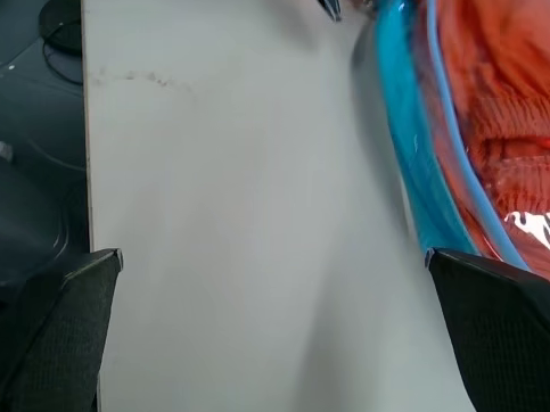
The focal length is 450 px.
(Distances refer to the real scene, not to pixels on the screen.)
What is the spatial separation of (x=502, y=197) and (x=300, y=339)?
9.7cm

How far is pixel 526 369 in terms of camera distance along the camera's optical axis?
7.0cm

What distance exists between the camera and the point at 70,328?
70 millimetres

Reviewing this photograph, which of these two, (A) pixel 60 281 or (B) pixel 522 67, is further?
(B) pixel 522 67

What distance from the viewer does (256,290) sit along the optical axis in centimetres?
17.2

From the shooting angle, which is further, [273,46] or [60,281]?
[273,46]

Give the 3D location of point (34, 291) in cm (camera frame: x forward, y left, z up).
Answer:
(6.8, 3.8, -1.4)

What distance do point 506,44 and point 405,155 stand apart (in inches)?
2.99

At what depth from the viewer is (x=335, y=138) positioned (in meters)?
0.22

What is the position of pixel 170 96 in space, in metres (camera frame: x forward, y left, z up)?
(0.221, 0.052, 0.054)

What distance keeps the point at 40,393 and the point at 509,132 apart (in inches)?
7.65

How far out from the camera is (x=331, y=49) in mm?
251

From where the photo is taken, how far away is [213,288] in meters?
0.17

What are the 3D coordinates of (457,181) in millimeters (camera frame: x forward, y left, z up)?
(180, -70, 9)

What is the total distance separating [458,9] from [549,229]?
0.12m

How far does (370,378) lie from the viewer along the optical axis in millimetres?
161

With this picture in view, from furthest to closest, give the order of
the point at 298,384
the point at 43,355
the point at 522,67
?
1. the point at 522,67
2. the point at 298,384
3. the point at 43,355

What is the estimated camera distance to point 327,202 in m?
0.20

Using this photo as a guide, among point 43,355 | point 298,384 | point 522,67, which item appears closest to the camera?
point 43,355

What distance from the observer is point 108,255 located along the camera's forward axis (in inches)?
3.74

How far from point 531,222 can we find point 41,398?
6.99 inches

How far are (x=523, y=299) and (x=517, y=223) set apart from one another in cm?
11.8

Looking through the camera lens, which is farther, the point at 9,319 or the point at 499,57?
the point at 499,57
